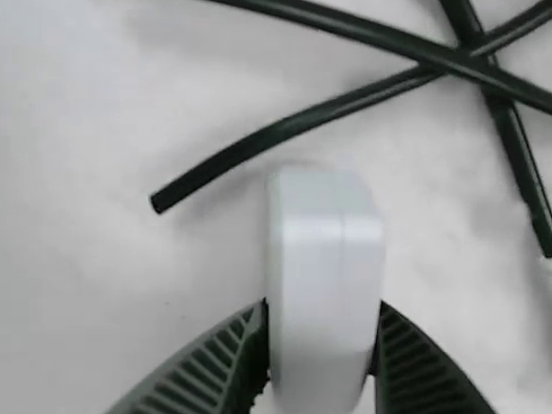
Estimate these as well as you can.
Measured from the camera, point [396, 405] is three inches away.
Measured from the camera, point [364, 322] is four inches away.
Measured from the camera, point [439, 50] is four inches away.
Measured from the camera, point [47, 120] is five inches away.
